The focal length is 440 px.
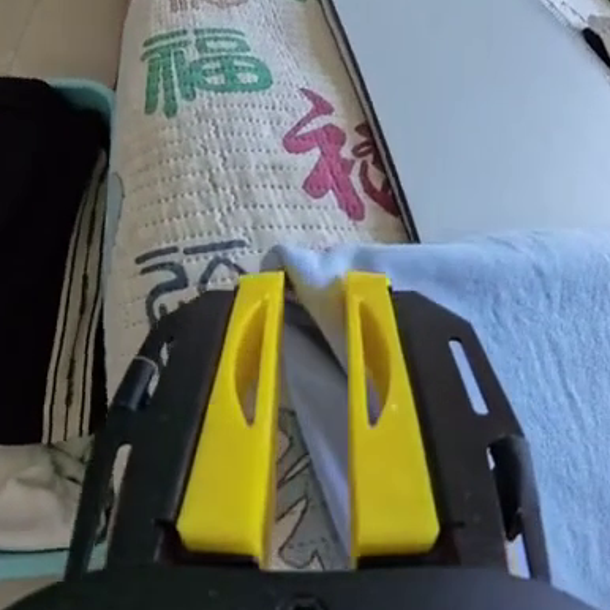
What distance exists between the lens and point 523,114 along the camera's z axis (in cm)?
35.2

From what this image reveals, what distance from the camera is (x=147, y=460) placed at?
7.3cm

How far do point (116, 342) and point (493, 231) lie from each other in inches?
9.20

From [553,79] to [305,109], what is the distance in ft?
1.13

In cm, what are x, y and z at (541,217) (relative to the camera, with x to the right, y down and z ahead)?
(17.0, -6.0, 28.7)

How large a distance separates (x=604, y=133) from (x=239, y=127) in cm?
40.9

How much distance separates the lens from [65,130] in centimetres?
43.8

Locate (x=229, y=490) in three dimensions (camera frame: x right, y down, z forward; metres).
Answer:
(-0.012, 0.031, 0.070)

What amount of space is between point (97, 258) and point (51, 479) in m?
0.23

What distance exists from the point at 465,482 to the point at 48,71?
3.622ft

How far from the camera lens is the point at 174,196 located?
23.7 cm

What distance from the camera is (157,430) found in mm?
79

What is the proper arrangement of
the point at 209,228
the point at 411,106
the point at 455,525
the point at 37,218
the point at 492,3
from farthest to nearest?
the point at 492,3
the point at 37,218
the point at 411,106
the point at 209,228
the point at 455,525

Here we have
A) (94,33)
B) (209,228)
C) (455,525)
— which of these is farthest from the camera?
(94,33)

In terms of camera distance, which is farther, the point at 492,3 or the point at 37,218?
the point at 492,3

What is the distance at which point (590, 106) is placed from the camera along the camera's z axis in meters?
0.43

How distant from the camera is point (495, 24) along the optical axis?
44.7cm

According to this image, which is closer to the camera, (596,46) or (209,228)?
(209,228)

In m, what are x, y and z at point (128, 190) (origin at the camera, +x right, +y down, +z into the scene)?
(-0.106, -0.067, 0.248)

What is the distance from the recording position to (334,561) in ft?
0.56

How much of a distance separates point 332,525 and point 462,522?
0.13 m

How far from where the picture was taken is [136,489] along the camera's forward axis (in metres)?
0.07

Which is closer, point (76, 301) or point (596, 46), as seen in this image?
point (76, 301)
